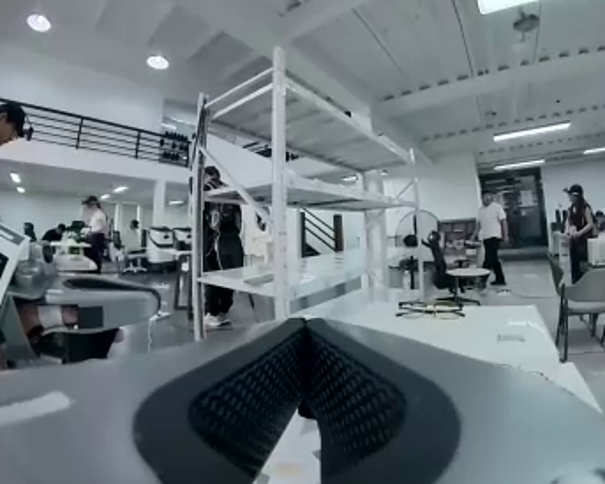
which one is more distant point <475, 142> or point <365, 177>
Reply in plain English. -> Checking point <475, 142> against point <365, 177>, the farther from the camera turns out to be point <475, 142>.
For this image, is the camera closer to point <233, 101> or not, when compared with point <491, 112>? Return a boolean. -> true
Along the viewing direction, how far away is point <455, 131>? Reply in plain English. -> The camera depth at point <455, 131> is 4.06 metres.
In this picture, how far from the camera is point <537, 89>? Reply in plain English. -> Point <537, 89> has a depth from the camera of 2.42 metres.
